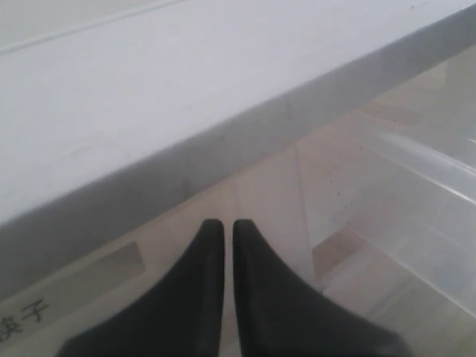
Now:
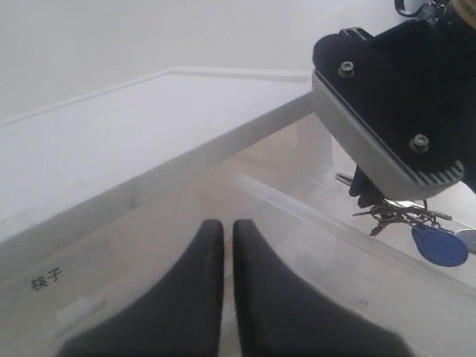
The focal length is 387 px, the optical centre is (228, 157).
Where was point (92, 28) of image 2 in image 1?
out of view
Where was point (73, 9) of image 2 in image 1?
out of view
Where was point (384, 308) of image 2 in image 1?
out of view
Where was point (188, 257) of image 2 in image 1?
on the gripper
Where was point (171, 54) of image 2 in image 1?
out of view
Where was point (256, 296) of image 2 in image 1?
on the gripper
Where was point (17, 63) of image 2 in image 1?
out of view
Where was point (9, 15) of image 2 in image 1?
out of view
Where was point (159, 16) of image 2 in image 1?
out of view
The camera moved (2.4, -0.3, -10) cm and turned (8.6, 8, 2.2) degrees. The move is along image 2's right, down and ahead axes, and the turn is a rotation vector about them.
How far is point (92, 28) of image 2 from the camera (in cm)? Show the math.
In image 1: out of view, so can't triangulate
Estimated depth ~ 53.5 cm
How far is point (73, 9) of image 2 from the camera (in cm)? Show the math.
In image 1: out of view, so can't triangulate
Estimated depth ~ 50.8 cm
